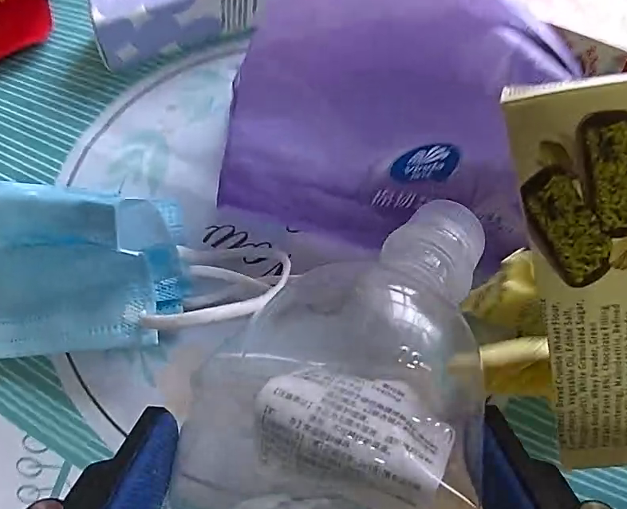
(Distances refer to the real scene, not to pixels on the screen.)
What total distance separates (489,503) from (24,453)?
14.3 cm

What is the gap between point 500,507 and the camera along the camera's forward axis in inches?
3.29

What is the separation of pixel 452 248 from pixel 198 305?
3.24 inches

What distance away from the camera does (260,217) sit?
0.169 metres

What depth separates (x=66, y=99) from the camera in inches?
7.11

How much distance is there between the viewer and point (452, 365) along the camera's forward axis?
102 millimetres

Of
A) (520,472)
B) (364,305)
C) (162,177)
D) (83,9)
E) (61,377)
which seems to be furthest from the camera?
(83,9)

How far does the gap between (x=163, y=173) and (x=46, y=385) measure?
86 millimetres

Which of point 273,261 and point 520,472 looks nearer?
point 520,472

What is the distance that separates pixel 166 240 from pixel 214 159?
41 millimetres

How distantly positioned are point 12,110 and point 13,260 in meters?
0.083

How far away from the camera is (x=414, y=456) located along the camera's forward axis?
86 millimetres

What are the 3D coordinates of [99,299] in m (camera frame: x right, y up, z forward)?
(-0.066, -0.013, 0.140)

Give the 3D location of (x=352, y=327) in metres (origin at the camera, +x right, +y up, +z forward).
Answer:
(0.008, -0.015, 0.102)

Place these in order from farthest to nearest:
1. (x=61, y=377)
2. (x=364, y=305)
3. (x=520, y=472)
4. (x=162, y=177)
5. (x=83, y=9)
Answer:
(x=83, y=9) → (x=162, y=177) → (x=61, y=377) → (x=364, y=305) → (x=520, y=472)

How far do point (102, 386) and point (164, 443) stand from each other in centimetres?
6.0

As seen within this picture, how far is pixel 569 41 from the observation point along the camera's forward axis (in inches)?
5.82

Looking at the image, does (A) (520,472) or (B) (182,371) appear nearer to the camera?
(A) (520,472)

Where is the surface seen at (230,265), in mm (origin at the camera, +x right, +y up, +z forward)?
(-28, -4, 162)

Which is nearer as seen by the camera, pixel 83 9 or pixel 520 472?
pixel 520 472

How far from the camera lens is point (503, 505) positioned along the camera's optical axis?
0.269 feet

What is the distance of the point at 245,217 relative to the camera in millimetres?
168

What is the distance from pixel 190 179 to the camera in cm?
17.2
